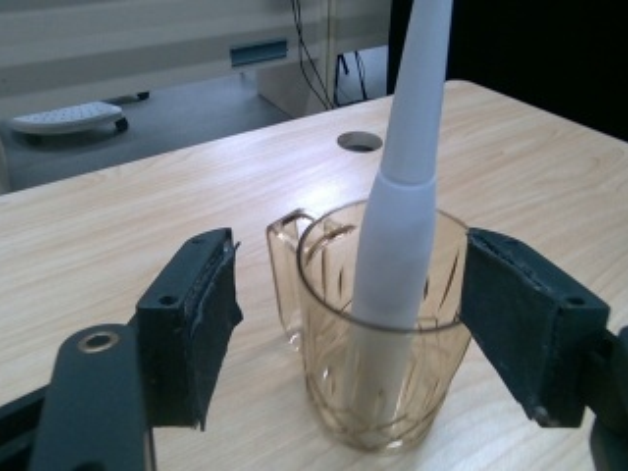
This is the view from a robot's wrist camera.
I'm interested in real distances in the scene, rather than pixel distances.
**Question:** need distance the spot at pixel (603, 103) to the spot at pixel (120, 71)
Reply in plain English.
**Answer:** 1.263 m or so.

**Question:** The spot at pixel (26, 201) — depth? Reply in plain English.
**Answer:** Close to 0.361 m.

**Question:** Checking: how far is the spot at pixel (114, 210) from my camera right now? Reply in plain English.
**Answer:** 0.352 m from the camera.

**Question:** how far is it the spot at pixel (106, 36) to the spot at pixel (114, 210)
Reply in plain English.
**Answer:** Around 1.026 m, point to point.

**Question:** From the camera's point of view, is the spot at pixel (106, 36) or the spot at pixel (61, 328) farther away? Reply in plain English.
**Answer:** The spot at pixel (106, 36) is farther.

